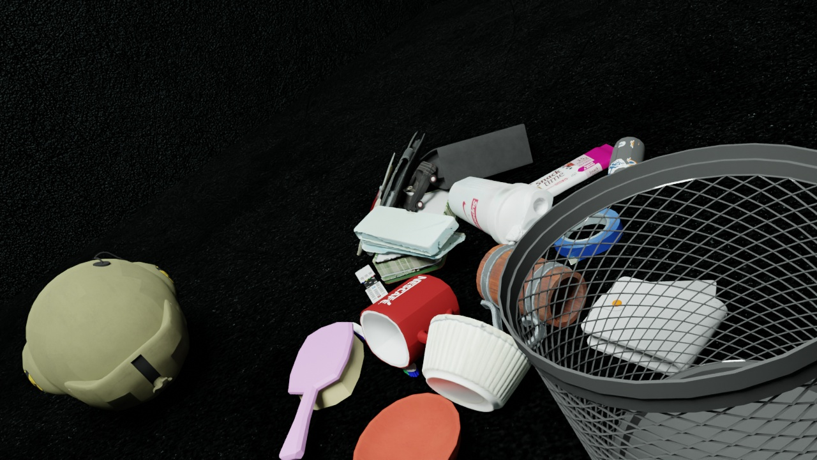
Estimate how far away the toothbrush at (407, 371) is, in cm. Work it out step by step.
Opposite edges: (352, 325), (419, 374)
True size across the view ≈ 11.4 cm
Size in the image = sqrt((419 - 352)^2 + (374 - 325)^2) = 83 px
Focal length ≈ 590 px
Depth = focal length * true size / size in the image = 590 * 11.4 / 83 = 81.0 cm
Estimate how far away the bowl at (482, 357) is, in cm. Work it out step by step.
Opposite edges: (428, 328), (526, 374)
True size across the view ≈ 11.3 cm
Size in the image = sqrt((526 - 428)^2 + (374 - 328)^2) = 108 px
Depth = focal length * true size / size in the image = 590 * 11.3 / 108 = 61.7 cm
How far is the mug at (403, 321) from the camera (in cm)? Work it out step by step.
Opposite edges: (370, 350), (454, 292)
True size across the view ≈ 12.6 cm
Size in the image = sqrt((454 - 370)^2 + (350 - 292)^2) = 102 px
Depth = focal length * true size / size in the image = 590 * 12.6 / 102 = 72.9 cm
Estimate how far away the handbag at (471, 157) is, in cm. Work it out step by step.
Opposite edges: (424, 160), (525, 127)
True size across the view ≈ 20.2 cm
Size in the image = sqrt((525 - 424)^2 + (160 - 127)^2) = 106 px
Depth = focal length * true size / size in the image = 590 * 20.2 / 106 = 112.4 cm
